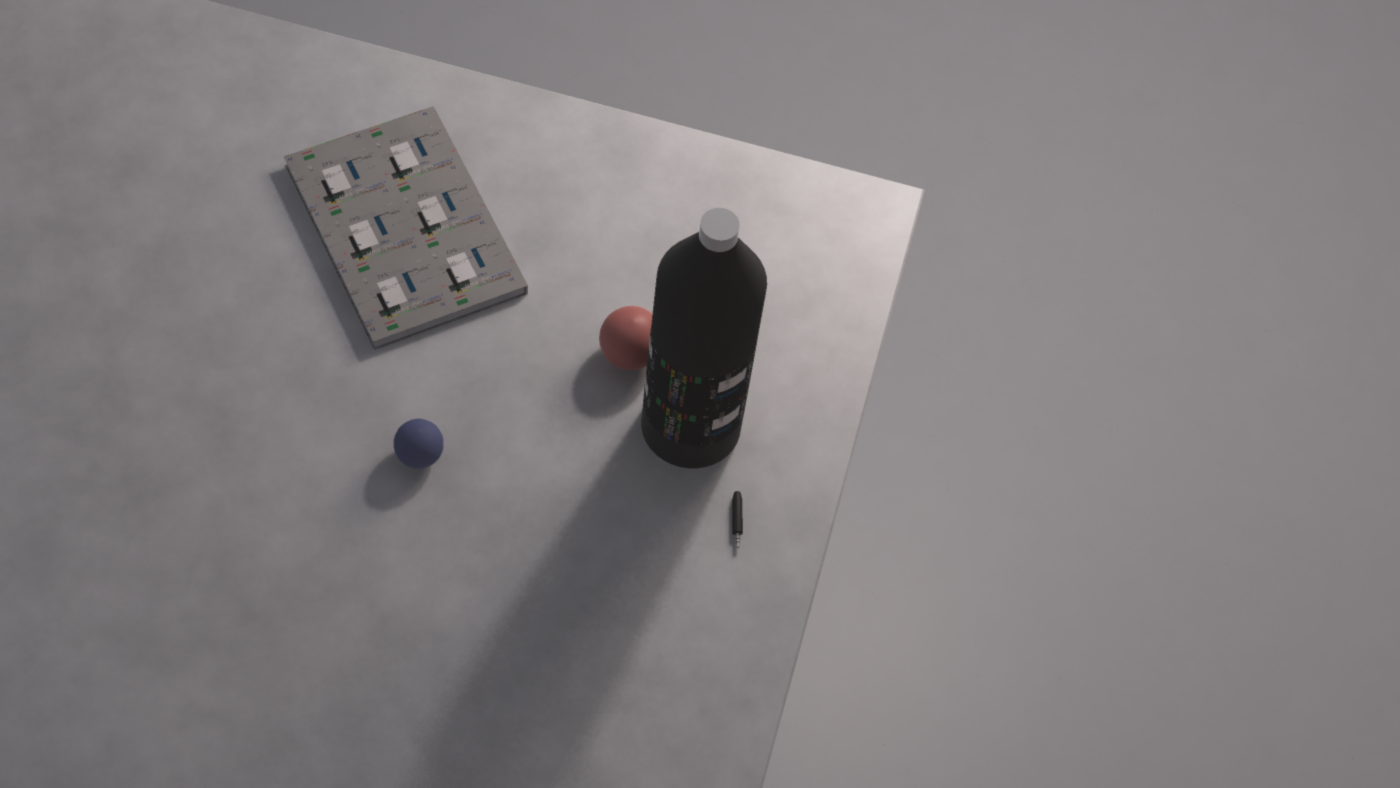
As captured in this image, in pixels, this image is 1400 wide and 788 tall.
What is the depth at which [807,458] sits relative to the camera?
2.049 metres

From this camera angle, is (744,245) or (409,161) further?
(409,161)

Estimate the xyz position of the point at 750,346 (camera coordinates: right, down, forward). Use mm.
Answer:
(41, -38, 1895)

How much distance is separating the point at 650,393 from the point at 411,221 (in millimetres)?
308

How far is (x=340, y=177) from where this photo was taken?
2.144m

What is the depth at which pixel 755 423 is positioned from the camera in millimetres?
2063

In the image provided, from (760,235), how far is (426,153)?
31.7 cm

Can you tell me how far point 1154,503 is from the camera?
2.883 metres

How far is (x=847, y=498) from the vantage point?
9.364 ft

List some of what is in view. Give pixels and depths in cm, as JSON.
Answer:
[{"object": "book", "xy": [405, 227], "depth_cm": 212.1}, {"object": "bottle", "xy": [702, 343], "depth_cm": 185.7}]

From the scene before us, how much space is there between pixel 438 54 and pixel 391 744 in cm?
146.2

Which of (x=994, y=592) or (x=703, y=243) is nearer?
(x=703, y=243)

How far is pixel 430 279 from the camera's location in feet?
6.875

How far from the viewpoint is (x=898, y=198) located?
7.206ft

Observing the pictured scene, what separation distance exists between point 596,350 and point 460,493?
0.186m

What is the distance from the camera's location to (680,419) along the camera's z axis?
1.966 m

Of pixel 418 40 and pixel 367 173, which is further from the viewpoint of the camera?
pixel 418 40

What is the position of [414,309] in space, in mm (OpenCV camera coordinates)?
(-253, -75, 2079)
